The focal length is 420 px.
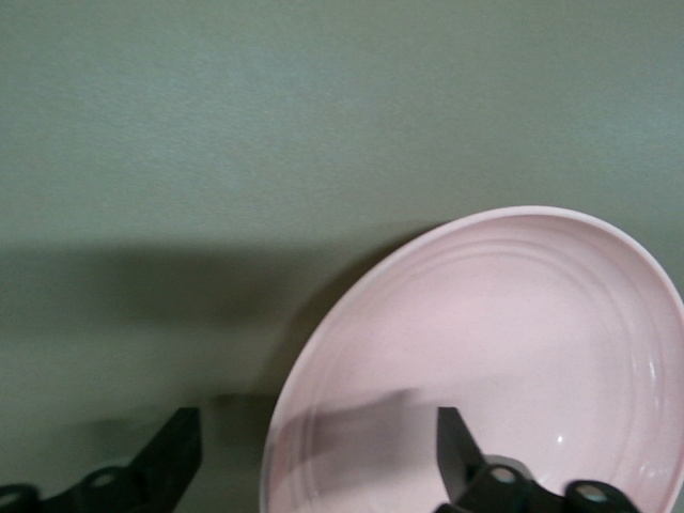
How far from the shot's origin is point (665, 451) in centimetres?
19.5

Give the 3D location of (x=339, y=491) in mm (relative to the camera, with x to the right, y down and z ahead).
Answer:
(-2, 95, 170)

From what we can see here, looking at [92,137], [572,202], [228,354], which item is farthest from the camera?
[572,202]

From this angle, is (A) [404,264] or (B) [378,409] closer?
(A) [404,264]

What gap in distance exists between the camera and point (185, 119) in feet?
0.45

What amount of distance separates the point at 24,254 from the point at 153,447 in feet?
0.24

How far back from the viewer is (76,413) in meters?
0.14

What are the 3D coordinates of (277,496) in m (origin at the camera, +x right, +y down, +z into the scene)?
(-0.024, 0.082, 0.144)

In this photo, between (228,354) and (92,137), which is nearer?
(92,137)

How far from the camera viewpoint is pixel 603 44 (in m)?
0.18

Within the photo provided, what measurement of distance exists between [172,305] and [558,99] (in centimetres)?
17.7

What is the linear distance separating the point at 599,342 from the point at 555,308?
0.101 feet

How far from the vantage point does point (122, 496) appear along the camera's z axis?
9.8 cm

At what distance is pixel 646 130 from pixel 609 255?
0.231 ft

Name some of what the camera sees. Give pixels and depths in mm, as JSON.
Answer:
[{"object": "pink plate", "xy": [514, 343], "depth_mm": 184}]

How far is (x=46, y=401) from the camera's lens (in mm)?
137

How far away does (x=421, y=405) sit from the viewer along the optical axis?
0.17 meters

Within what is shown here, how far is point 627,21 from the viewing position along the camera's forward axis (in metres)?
0.18
